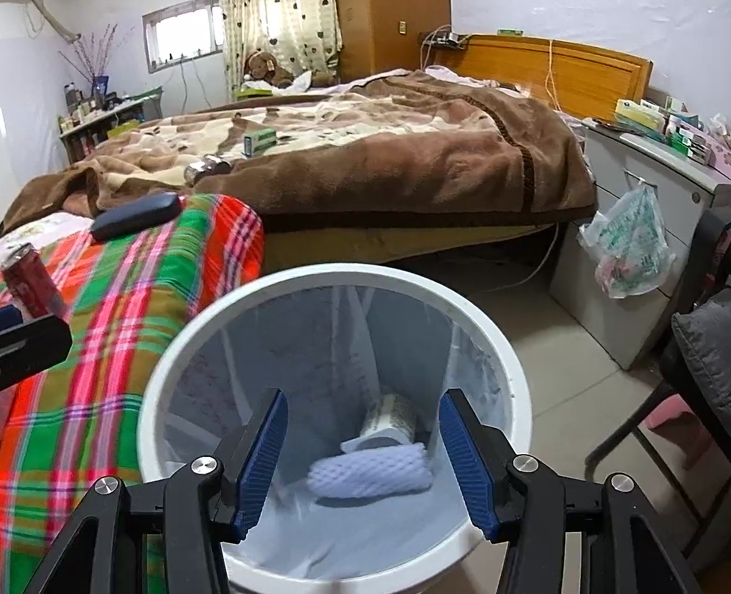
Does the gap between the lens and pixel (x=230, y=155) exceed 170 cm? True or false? false
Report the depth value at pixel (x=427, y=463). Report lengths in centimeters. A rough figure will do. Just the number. 25
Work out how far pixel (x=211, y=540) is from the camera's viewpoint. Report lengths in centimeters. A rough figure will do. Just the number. 5
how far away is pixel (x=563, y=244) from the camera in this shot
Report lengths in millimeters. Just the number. 883
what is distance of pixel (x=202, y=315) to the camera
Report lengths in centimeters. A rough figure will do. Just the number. 24
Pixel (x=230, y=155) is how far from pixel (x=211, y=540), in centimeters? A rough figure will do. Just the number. 90
